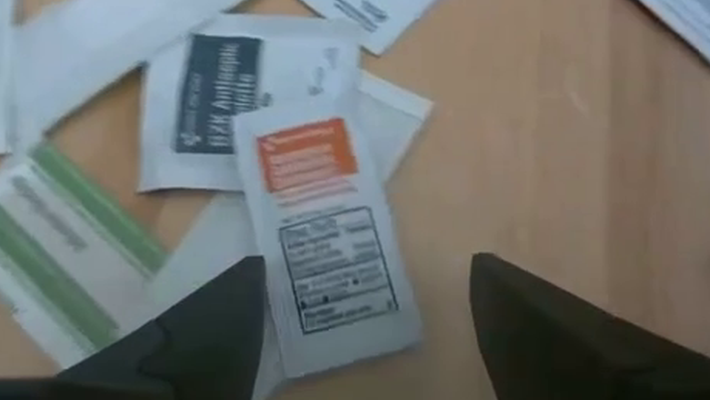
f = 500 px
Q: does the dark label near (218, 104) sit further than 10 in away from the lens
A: no
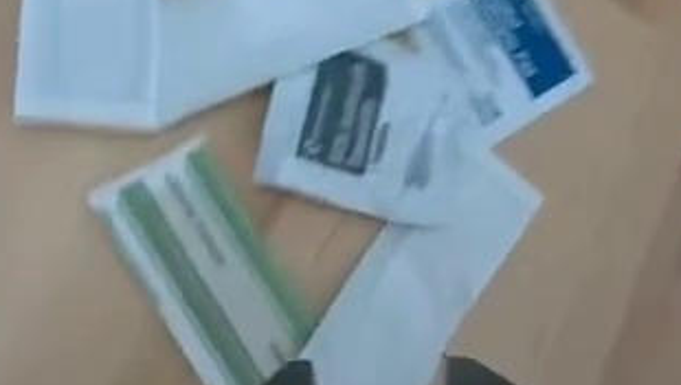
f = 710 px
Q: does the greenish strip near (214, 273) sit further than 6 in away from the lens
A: yes
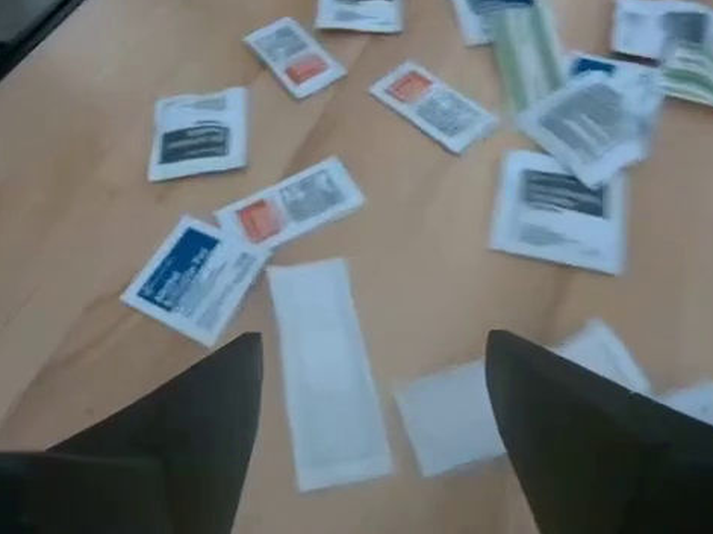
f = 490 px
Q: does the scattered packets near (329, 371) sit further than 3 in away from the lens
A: yes
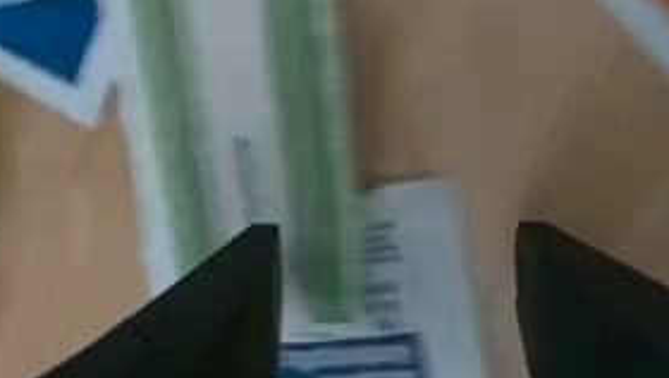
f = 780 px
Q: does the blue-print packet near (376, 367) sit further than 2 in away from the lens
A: yes
